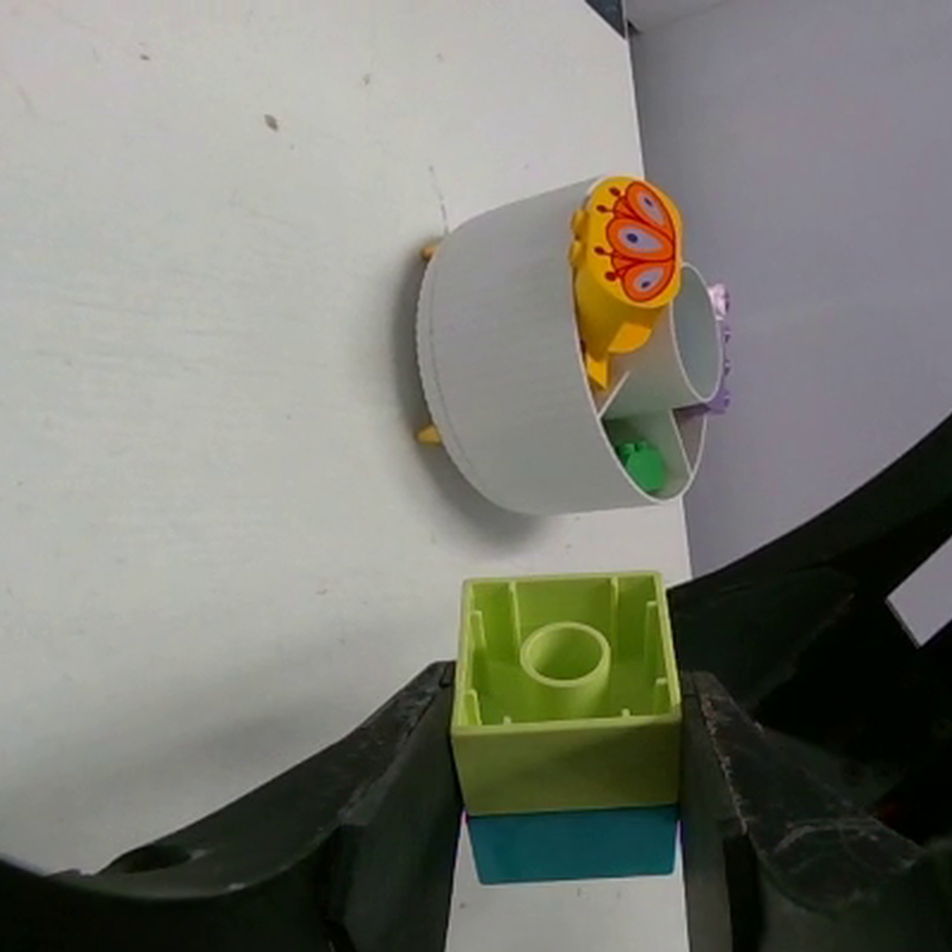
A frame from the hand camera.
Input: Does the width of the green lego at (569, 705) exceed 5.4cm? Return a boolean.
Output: false
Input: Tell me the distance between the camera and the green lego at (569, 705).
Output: 13.5cm
